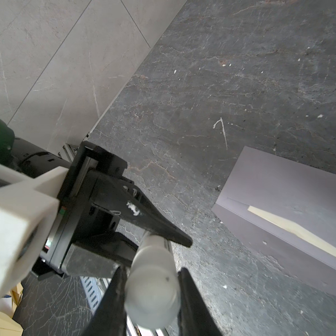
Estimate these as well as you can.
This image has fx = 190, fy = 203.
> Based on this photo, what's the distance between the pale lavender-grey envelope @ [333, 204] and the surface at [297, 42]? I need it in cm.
28.3
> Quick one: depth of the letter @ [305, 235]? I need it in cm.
27.6
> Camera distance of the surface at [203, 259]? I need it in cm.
32.6
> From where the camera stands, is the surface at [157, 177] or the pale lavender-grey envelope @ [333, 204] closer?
pale lavender-grey envelope @ [333, 204]
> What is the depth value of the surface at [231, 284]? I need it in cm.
29.6
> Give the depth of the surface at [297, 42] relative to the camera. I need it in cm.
37.0
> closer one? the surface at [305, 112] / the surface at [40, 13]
surface at [305, 112]
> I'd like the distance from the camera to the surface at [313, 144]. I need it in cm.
30.6
